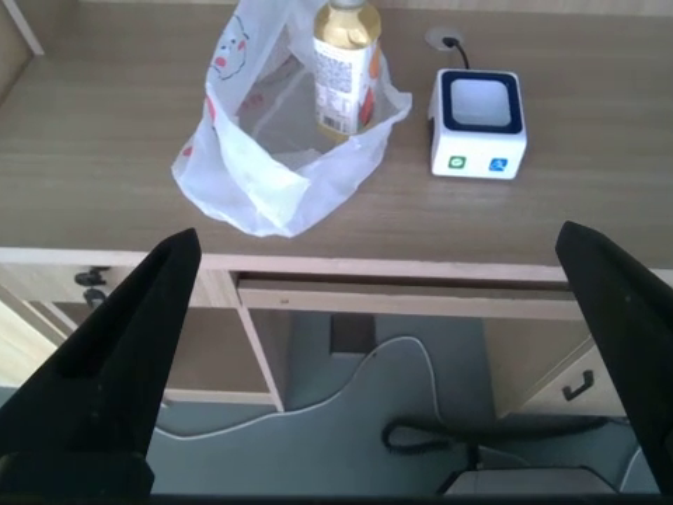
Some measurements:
[request] How far off is the point at (518,62) from whoever took this picture, in centimeters?
[reply] 65.8
[request] Depth reading at the point at (79,307), in centimeters?
[reply] 68.5
[request] In the actual world, the point at (79,307) is how far from the point at (139,237), in centimeters?
[reply] 29.6
[request] How far away does the point at (407,209) sit from the point where this was shot, in centimeters?
[reply] 50.2
[request] Check whether the distance from the camera to the point at (139,237) exceeds 91 centimeters.
[reply] no
[request] Camera distance of the point at (69,230), in centimeters?
[reply] 47.9
